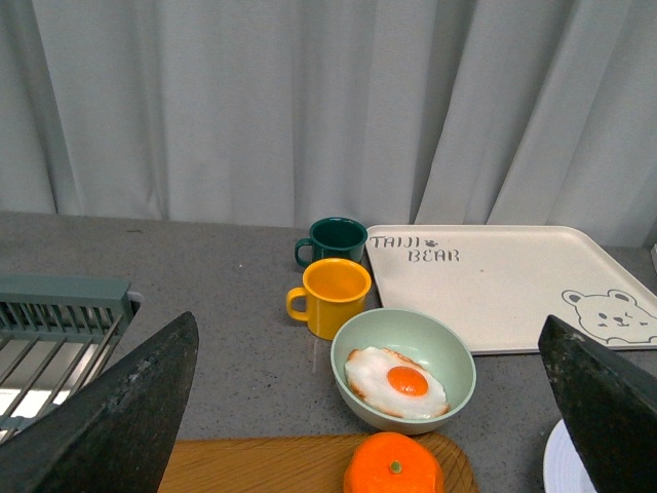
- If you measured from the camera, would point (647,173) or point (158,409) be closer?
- point (158,409)
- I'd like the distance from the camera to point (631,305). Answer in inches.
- around 21.9 in
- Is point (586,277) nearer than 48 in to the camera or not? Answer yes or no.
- yes
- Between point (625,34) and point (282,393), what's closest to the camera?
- point (282,393)
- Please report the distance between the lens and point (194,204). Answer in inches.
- around 26.2 in
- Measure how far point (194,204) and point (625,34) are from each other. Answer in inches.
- around 25.5 in
